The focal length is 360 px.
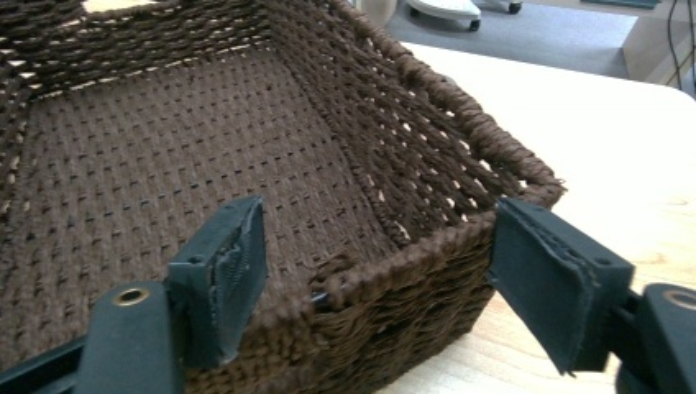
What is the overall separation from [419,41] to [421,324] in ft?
5.701

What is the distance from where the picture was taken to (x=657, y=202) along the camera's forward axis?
0.263m

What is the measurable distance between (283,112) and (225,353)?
27.2 cm

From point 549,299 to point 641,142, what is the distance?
326mm

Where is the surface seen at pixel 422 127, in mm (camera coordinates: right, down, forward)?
(42, -38, 197)

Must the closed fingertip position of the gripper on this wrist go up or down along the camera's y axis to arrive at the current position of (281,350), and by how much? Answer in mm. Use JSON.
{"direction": "down", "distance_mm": 33}

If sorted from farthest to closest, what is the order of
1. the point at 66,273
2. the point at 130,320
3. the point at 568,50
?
the point at 568,50 → the point at 66,273 → the point at 130,320

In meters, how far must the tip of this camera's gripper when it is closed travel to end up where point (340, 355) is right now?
0.059

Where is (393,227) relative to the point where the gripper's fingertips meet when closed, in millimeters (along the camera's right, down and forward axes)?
(21, 14, 123)

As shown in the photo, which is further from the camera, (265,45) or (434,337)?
(265,45)

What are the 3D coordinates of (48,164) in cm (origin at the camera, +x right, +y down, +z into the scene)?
(-23.7, -2.5, 28.0)

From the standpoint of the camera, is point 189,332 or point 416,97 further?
point 416,97

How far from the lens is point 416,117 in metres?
0.200

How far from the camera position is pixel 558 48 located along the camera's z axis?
63.46 inches

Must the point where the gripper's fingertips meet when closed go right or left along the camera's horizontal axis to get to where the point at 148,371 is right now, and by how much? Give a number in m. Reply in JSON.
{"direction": "left", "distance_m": 0.037}

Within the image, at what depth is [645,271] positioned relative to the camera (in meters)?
0.225

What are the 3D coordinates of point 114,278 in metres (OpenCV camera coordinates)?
(-0.144, 0.050, 0.218)

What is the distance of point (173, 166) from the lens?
279mm

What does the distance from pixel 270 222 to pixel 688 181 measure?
1.057 feet

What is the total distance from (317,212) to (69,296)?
158mm

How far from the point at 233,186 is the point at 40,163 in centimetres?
16.1

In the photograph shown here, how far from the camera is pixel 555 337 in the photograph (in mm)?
72

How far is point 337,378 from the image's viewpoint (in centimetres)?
14.9

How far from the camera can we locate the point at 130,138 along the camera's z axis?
29.9 centimetres

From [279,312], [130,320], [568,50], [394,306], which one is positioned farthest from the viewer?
[568,50]

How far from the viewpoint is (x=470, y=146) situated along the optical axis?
17.0cm

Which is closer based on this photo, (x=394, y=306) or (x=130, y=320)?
(x=130, y=320)
